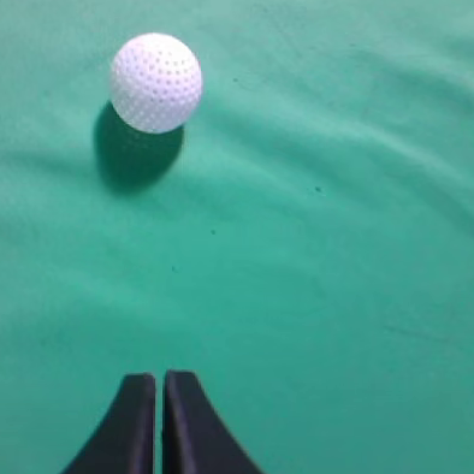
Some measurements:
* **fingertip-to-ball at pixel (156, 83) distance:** 15.6 centimeters
